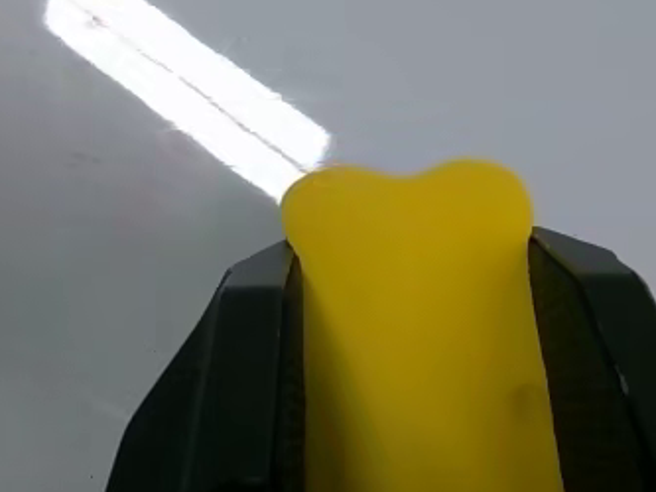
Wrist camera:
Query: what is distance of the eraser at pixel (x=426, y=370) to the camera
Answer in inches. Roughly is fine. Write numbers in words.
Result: four inches
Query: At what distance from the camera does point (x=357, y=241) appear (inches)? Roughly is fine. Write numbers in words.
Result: four inches
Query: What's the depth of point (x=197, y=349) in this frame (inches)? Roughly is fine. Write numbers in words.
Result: three inches
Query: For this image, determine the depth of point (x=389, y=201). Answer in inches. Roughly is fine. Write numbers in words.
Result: four inches
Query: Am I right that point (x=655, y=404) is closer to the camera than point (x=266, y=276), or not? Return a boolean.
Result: true
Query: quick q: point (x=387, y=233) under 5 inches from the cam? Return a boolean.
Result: true
